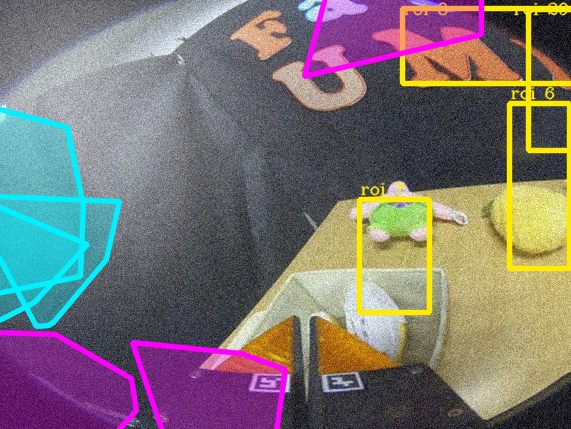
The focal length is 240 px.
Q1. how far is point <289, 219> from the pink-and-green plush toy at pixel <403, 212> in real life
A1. About 53.7 centimeters.

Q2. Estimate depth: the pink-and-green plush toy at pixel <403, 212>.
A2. The pink-and-green plush toy at pixel <403, 212> sits about 42.6 centimeters away.

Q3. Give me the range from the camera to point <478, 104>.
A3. Depth: 39.7 centimeters.

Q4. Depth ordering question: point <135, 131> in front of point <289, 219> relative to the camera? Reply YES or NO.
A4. YES.

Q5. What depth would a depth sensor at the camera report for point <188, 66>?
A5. Its depth is about 64.9 centimeters.

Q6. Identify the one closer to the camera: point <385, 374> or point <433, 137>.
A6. point <385, 374>

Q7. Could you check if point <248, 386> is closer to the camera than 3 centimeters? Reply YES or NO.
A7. NO.

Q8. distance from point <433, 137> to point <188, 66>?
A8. It comes to 82.2 centimeters.

